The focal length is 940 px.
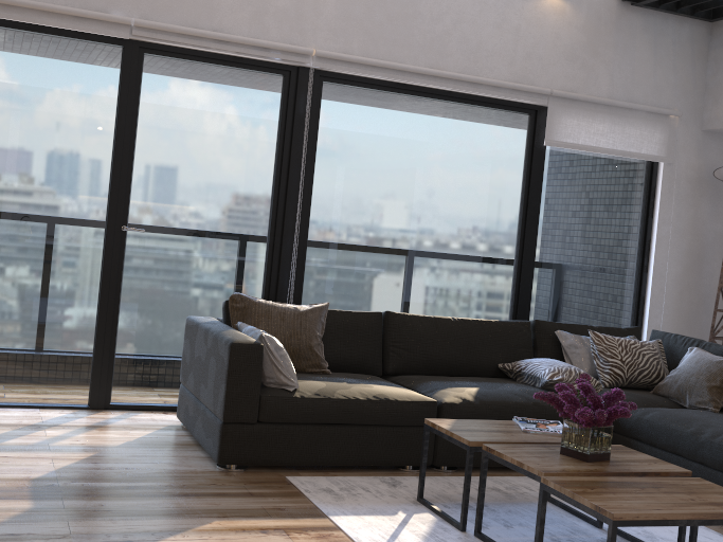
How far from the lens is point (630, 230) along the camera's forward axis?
6.46m

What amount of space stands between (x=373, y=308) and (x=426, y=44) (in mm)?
1645

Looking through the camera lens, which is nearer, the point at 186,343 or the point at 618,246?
the point at 186,343

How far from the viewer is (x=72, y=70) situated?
5.00 m

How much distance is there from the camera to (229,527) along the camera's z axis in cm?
342

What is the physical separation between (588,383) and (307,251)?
2435mm

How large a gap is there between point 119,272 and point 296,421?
1.55 m

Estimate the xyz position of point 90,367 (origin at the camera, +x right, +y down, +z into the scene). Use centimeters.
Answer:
(-149, 53, 516)

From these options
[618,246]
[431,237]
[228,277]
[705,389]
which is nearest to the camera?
[705,389]

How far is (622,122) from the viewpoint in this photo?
20.5 ft

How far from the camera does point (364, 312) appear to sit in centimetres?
519

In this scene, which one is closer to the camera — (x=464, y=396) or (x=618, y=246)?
(x=464, y=396)

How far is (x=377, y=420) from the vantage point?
14.4ft

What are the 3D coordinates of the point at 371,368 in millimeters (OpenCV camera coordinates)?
(50, 531, 5124)

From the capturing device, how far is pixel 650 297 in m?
6.45

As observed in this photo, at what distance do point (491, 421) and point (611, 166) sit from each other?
289 cm

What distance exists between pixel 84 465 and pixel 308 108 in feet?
7.96

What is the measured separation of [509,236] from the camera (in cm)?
611

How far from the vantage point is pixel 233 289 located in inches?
214

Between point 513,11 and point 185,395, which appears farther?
point 513,11

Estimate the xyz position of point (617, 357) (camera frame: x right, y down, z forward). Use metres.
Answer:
(1.44, 0.48, 5.35)

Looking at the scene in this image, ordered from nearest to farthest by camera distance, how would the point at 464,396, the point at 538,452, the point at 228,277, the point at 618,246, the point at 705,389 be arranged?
the point at 538,452, the point at 464,396, the point at 705,389, the point at 228,277, the point at 618,246

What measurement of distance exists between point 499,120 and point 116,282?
2.60 metres
